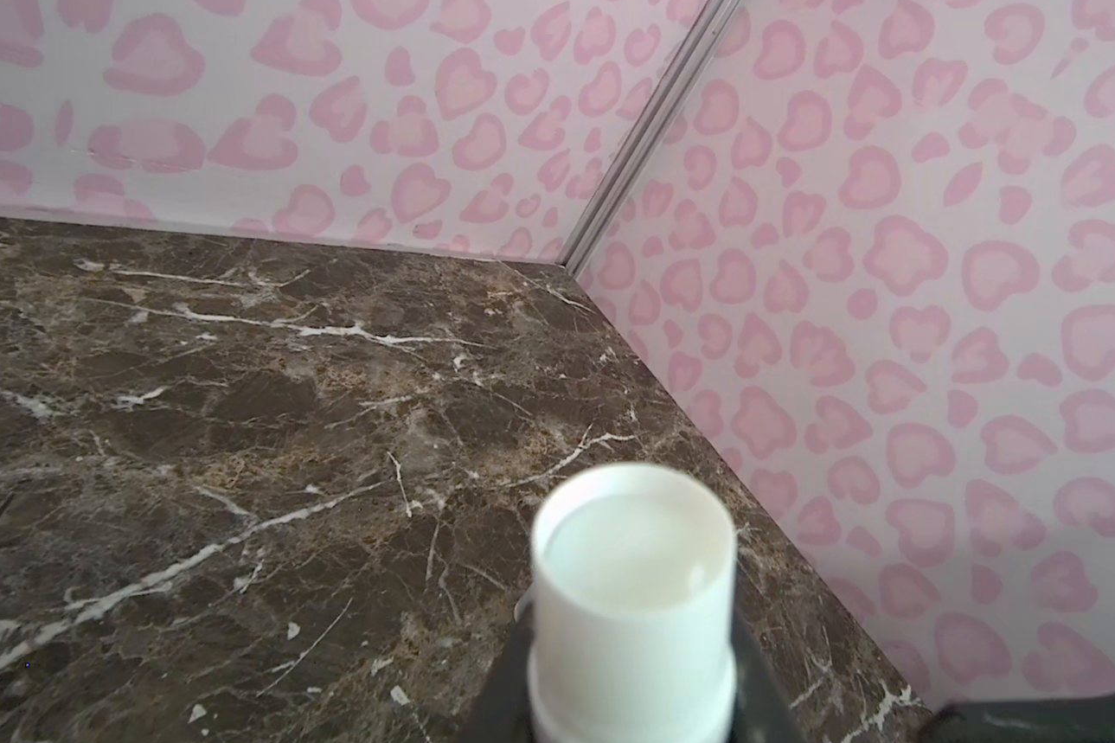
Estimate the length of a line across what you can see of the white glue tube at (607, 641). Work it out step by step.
True span ≈ 2.2 cm
Edges: (534, 641), (730, 641)
Span in the image = 730 - 534 = 196 px
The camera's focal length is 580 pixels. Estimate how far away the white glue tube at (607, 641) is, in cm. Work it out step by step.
Distance from the camera = focal length * true span / span in the image = 580 * 2.2 / 196 = 6.5 cm
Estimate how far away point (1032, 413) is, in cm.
60.1
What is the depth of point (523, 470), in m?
0.514
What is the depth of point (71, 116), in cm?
43.4
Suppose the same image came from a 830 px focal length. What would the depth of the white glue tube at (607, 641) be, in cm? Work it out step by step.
Distance from the camera = focal length * true span / span in the image = 830 * 2.2 / 196 = 9.3 cm
